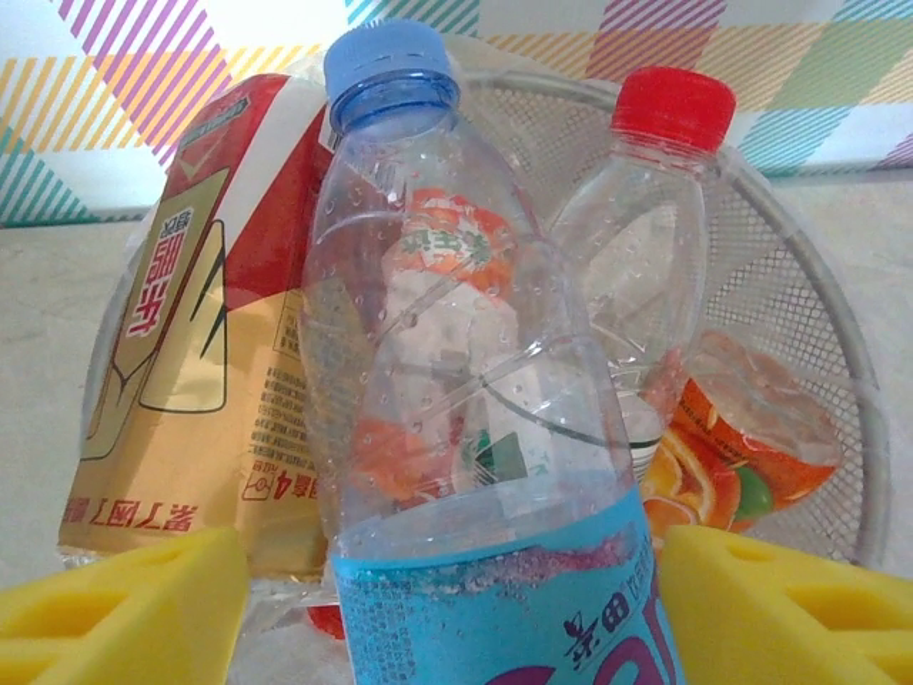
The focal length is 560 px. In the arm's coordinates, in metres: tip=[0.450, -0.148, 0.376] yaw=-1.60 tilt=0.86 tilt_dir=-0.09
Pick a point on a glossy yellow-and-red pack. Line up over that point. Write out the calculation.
Glossy yellow-and-red pack: at (186, 357)
Where the gripper would land: (450, 558)
Gap right in the image ≈ -0.060 m
Gap up in the image ≈ 0.045 m
Image right, in the arm's axes = (cos(yaw), sin(yaw)) = (cos(-1.60), sin(-1.60)) = (-0.029, -1.000)
Image up, in the arm's axes = (-sin(yaw), cos(yaw)) = (1.000, -0.029)
Move = gap right × image right + gap up × image up = -0.060 × (-0.029, -1.000) + 0.045 × (1.000, -0.029) = (0.047, 0.059) m
New position = tip + move = (0.450, -0.148) + (0.047, 0.059) = (0.497, -0.089) m
Distance to move = √(0.047² + 0.059²) = 0.075 m
Lined up before moving (within 0.02 m)? 0.075 ≥ 0.02, so no
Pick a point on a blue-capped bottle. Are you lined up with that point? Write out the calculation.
Blue-capped bottle: at (458, 373)
Where the gripper would land: (450, 558)
Gap right in the image ≈ 0.002 m
Gap up in the image ≈ 0.036 m
Image right, in the arm's axes = (cos(yaw), sin(yaw)) = (cos(-1.60), sin(-1.60)) = (-0.029, -1.000)
Image up, in the arm's axes = (-sin(yaw), cos(yaw)) = (1.000, -0.029)
Move = gap right × image right + gap up × image up = 0.002 × (-0.029, -1.000) + 0.036 × (1.000, -0.029) = (0.036, -0.003) m
New position = tip + move = (0.450, -0.148) + (0.036, -0.003) = (0.486, -0.151) m
Distance to move = √(0.036² + (-0.003)²) = 0.036 m
Lined up (within 0.02 m)? 0.036 ≥ 0.02, so no
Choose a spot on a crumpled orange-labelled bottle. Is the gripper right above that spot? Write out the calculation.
Crumpled orange-labelled bottle: at (742, 441)
Where the gripper would land: (450, 558)
Gap right in the image ≈ 0.099 m
Gap up in the image ≈ 0.037 m
Image right, in the arm's axes = (cos(yaw), sin(yaw)) = (cos(-1.60), sin(-1.60)) = (-0.029, -1.000)
Image up, in the arm's axes = (-sin(yaw), cos(yaw)) = (1.000, -0.029)
Move = gap right × image right + gap up × image up = 0.099 × (-0.029, -1.000) + 0.037 × (1.000, -0.029) = (0.034, -0.100) m
New position = tip + move = (0.450, -0.148) + (0.034, -0.100) = (0.484, -0.248) m
Distance to move = √(0.034² + (-0.100)²) = 0.106 m
Lined up (within 0.02 m)? 0.106 ≥ 0.02, so no
